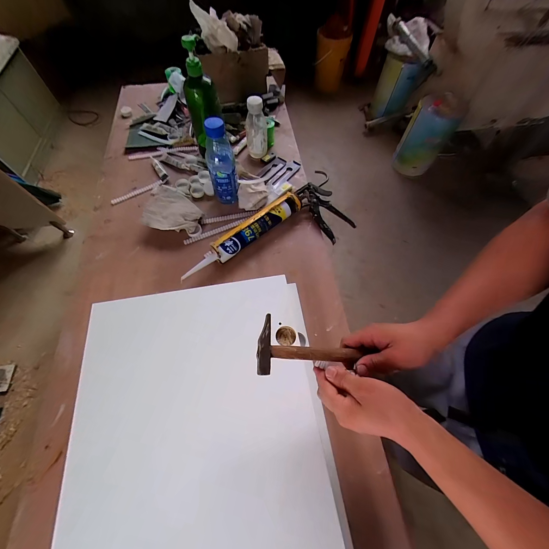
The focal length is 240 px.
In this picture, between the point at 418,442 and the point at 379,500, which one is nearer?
the point at 418,442

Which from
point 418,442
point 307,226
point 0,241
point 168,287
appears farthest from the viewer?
point 0,241

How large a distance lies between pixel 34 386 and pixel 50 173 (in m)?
1.382

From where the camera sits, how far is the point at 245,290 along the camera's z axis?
18.36 inches

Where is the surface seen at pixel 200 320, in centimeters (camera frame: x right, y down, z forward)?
(-13.9, 8.6, 45.8)

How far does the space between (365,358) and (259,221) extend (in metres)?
0.370

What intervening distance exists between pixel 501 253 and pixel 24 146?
7.842ft

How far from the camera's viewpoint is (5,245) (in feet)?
4.381

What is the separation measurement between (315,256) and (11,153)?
81.49 inches

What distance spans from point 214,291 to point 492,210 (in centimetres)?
204.2

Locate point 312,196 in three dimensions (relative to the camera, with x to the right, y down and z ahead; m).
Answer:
(0.099, -0.205, 0.638)

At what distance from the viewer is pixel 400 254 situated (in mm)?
1598

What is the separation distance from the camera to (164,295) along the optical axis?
44.4 centimetres

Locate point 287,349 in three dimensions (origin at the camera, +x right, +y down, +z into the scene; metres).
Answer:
(0.017, 0.096, 0.312)

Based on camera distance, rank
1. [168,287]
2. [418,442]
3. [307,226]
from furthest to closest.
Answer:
1. [307,226]
2. [168,287]
3. [418,442]

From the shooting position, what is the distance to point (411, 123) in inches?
89.18

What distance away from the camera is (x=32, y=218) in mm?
1277

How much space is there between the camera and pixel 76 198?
59.57 inches

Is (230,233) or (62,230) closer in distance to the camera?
(230,233)

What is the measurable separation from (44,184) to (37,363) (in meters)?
1.209

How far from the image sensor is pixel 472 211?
5.577 feet

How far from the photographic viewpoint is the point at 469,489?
21.8 centimetres

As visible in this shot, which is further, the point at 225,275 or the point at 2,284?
the point at 2,284
